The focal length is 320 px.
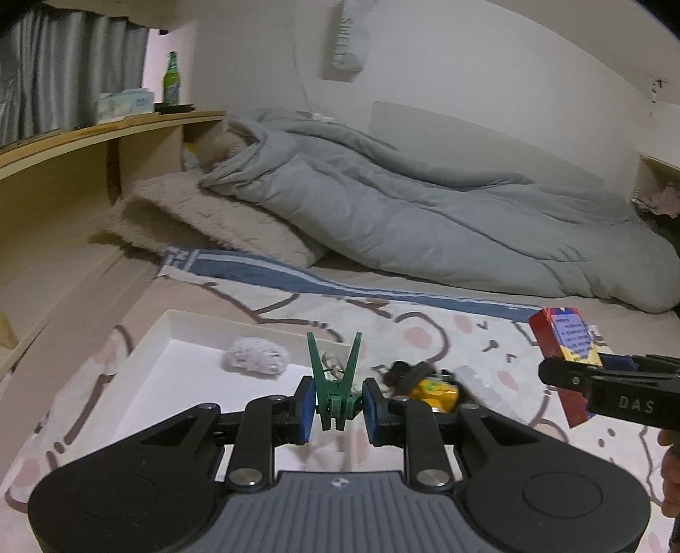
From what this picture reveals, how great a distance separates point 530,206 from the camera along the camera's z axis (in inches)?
35.50

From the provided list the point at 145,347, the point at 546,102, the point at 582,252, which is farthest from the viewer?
the point at 546,102

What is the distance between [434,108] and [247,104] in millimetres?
695

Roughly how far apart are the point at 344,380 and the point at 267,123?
2.758ft

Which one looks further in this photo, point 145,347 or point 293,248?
point 293,248

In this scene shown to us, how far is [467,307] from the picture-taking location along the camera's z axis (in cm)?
60.0

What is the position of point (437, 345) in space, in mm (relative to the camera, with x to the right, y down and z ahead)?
(161, 55, 503)

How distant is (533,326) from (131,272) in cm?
67.8

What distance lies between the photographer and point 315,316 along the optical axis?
525mm

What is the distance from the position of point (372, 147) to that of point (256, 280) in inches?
21.99

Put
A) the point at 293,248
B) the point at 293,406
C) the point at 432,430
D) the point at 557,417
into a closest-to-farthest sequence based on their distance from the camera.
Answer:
the point at 432,430 → the point at 293,406 → the point at 557,417 → the point at 293,248

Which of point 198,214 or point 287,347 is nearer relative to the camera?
point 287,347

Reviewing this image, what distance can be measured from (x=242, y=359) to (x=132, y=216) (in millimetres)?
460

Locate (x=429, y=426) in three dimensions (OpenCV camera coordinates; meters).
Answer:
(0.026, 0.033, 0.085)

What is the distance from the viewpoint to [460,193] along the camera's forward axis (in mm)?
843

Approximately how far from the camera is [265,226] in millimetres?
606

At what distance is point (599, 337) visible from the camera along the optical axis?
560mm

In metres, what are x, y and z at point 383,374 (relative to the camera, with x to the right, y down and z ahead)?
(0.063, 0.091, 0.452)

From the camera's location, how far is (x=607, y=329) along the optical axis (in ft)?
2.11

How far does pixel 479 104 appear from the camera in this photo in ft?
3.06

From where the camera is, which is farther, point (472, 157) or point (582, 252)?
point (472, 157)

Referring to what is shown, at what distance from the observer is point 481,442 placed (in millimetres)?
72

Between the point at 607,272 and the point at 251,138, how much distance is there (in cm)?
105.8
